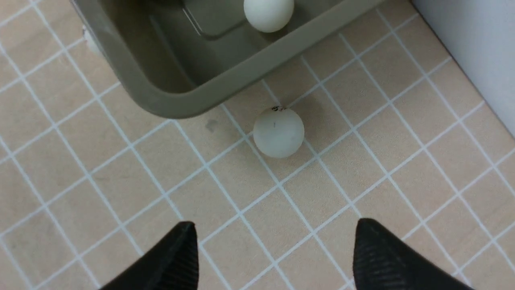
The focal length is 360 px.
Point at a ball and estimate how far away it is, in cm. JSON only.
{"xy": [278, 133], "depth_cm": 27.1}
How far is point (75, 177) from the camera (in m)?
0.29
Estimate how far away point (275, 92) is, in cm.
31.0
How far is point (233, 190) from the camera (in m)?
0.30
